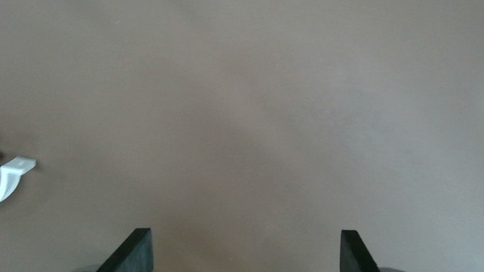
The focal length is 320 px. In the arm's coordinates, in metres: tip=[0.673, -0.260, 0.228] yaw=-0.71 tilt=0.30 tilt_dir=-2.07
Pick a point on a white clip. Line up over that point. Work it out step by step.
White clip: at (19, 166)
Spot straight below the gripper: (244, 107)
Error right in the picture: about -0.271 m
Error up in the picture: about -0.060 m
Picture right, in the arm's axes = (cos(yaw), sin(yaw)) = (cos(-0.71), sin(-0.71)) = (0.758, -0.652)
Picture up, in the arm's axes = (-sin(yaw), cos(yaw)) = (0.652, 0.758)
Move = error right * picture right + error up * picture up = -0.271 * (0.758, -0.652) + (-0.060) * (0.652, 0.758) = (-0.245, 0.131) m
Goal = tip + move = (0.673, -0.260) + (-0.245, 0.131) = (0.428, -0.129) m
Distance to move = sqrt((-0.245)^2 + 0.131^2) = 0.278 m
Lined up before moving (within 0.02 m)? 0.278 >= 0.02, so no
